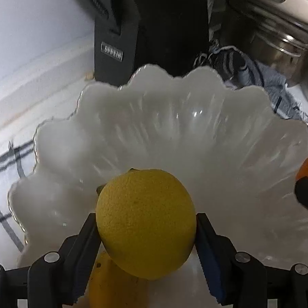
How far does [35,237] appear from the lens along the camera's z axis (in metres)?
0.132

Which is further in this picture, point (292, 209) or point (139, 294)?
point (292, 209)

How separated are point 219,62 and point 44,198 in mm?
285

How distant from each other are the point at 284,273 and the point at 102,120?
188 millimetres

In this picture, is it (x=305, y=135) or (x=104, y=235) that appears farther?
(x=305, y=135)

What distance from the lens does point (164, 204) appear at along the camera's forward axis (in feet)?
0.306

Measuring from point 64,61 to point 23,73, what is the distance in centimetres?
6.1

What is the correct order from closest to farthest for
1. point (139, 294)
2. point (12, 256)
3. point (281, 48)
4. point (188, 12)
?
1. point (139, 294)
2. point (12, 256)
3. point (188, 12)
4. point (281, 48)

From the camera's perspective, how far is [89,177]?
19.3 cm

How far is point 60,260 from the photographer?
0.068 metres

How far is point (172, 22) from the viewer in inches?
7.85

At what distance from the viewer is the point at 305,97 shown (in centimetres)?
32.0

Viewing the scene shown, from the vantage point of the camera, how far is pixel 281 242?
0.169m

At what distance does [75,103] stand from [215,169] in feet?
0.676

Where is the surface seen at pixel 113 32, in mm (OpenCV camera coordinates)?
(-45, -140, 206)

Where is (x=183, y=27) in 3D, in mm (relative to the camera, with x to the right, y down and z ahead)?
(36, -152, 216)

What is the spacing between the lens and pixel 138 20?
0.566 feet
